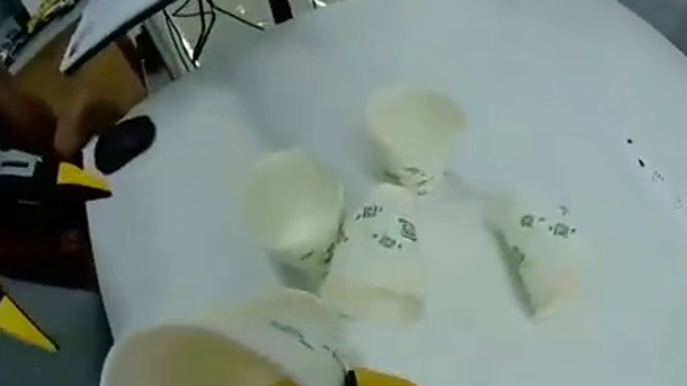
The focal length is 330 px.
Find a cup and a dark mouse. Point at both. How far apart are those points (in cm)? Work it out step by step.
Cup: at (413, 126), depth ≈ 23.3 cm
Dark mouse: at (124, 142), depth ≈ 34.7 cm
Difference in the image plane ≈ 33.3 cm
Depth difference = 34.7 - 23.3 = 11.4 cm
Straight-line distance = √(difference in the image plane² + depth difference²) = √(33.3² + 11.4²) = 35.2 cm
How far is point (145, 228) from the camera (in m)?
0.304
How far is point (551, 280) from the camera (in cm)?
19.3
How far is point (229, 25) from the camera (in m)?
1.821
